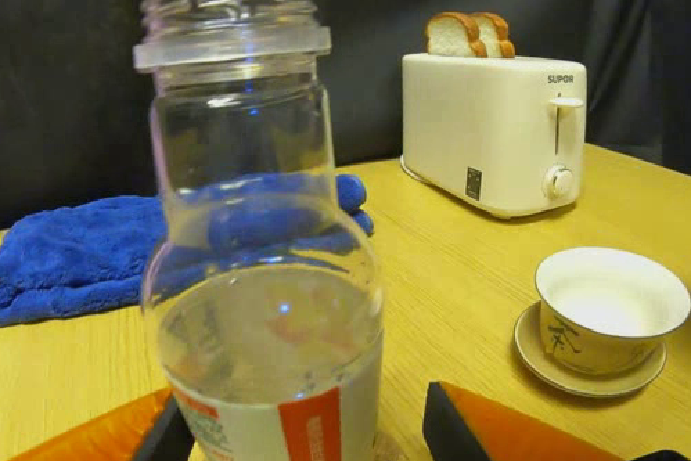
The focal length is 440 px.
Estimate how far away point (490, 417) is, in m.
0.108
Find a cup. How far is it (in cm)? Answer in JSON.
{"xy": [614, 308], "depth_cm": 18.4}
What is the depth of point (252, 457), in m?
0.094
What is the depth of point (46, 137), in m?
0.411
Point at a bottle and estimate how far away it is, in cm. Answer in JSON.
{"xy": [262, 287], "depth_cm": 8.4}
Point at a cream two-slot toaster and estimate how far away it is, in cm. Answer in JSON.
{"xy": [490, 107], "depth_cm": 34.2}
